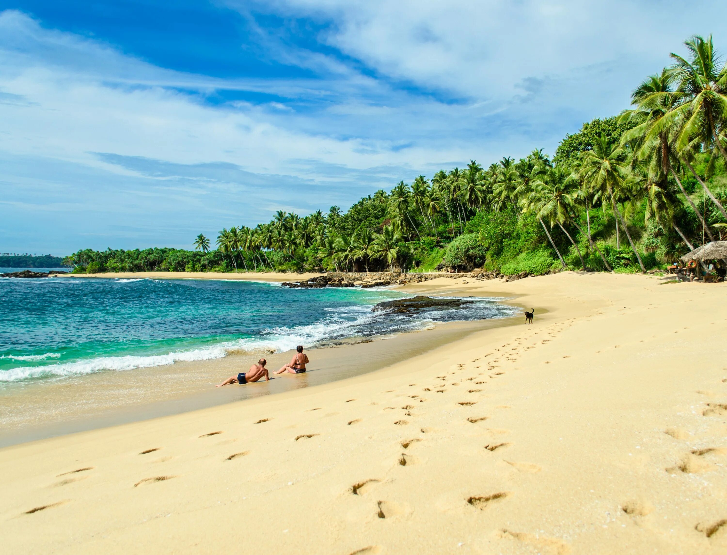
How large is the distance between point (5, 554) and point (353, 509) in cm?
219

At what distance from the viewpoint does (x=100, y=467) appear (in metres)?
3.90

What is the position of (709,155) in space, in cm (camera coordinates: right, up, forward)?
(2594, 913, 2802)

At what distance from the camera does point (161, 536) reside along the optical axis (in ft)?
7.50

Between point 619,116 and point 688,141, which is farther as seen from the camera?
point 619,116

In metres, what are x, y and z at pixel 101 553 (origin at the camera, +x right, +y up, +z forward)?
(-1.53, -1.61, 2.18)

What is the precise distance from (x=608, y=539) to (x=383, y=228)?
60.3 meters

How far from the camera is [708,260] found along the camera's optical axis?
18.9 metres

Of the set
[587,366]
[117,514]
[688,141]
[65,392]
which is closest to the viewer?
[117,514]

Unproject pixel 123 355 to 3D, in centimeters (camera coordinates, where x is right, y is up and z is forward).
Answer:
(-750, -243, 1166)

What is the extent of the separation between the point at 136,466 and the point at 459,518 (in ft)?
10.9

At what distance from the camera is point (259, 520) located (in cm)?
234

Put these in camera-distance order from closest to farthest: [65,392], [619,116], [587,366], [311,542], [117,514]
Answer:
1. [311,542]
2. [117,514]
3. [587,366]
4. [65,392]
5. [619,116]

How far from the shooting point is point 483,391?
5047 mm

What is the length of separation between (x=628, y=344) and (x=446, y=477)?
20.0ft

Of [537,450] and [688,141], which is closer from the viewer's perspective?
[537,450]

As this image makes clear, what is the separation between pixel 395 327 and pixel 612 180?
69.4ft

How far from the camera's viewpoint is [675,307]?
11.2 meters

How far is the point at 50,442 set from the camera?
5.27 m

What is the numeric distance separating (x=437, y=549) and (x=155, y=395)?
25.1ft

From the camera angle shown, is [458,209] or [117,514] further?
[458,209]

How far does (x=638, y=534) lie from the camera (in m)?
1.84

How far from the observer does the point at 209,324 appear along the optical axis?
732 inches
